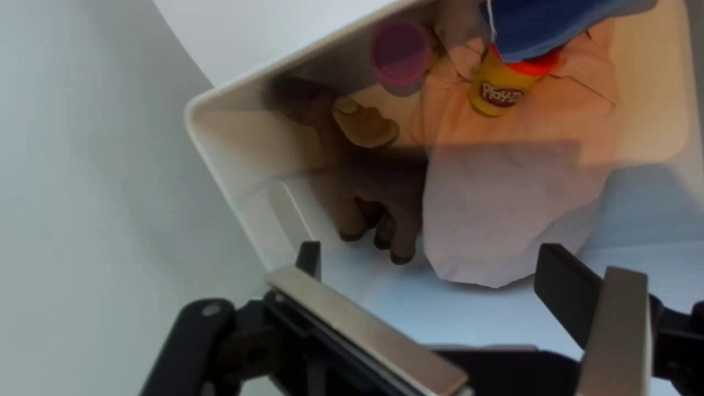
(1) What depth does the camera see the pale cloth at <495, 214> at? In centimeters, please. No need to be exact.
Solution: approximately 35cm
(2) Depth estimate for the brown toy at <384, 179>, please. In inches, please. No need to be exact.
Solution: approximately 16in
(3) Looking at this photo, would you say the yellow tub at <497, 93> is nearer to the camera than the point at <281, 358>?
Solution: no
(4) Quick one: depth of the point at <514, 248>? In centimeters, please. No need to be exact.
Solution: approximately 35cm
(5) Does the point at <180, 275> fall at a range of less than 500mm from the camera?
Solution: no
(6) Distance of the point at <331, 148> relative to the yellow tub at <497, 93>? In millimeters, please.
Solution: approximately 159mm
